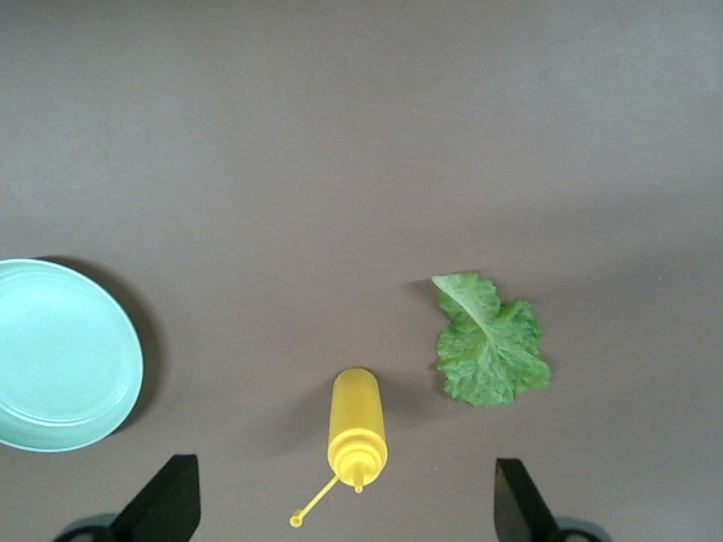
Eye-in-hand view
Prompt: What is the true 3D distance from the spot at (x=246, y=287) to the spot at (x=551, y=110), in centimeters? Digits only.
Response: 34.3

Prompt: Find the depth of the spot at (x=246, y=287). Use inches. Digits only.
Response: 20.1

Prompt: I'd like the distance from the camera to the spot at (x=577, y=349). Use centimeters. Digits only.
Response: 52.6

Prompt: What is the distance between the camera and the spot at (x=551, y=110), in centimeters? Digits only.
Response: 47.8

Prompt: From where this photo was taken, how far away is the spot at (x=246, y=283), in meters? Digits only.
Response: 0.509

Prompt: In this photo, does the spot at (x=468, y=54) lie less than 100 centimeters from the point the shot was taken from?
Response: Yes.

